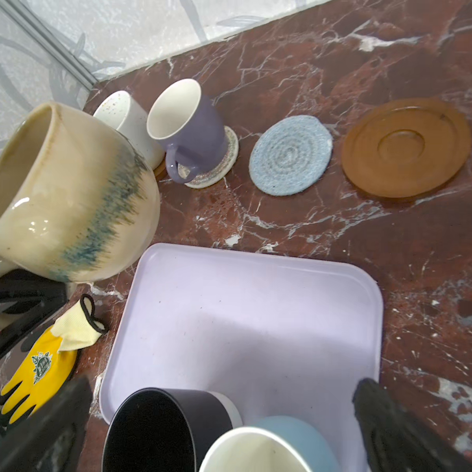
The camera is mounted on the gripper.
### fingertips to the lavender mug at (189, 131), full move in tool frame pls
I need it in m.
0.031 m to the left / 0.050 m up / 0.286 m forward

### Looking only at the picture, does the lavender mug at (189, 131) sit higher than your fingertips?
Yes

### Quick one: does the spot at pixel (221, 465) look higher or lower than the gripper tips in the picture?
Lower

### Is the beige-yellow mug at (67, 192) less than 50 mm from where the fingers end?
No

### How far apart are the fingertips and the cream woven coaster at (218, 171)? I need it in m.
Approx. 0.323 m

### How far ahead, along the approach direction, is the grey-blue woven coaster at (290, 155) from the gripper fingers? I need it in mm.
Approx. 280 mm

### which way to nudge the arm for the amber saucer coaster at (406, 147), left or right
Right

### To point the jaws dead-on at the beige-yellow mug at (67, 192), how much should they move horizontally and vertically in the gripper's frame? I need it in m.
0.074 m to the left / 0.046 m up

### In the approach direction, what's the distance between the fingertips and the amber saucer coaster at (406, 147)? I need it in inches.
Approx. 8.5 in

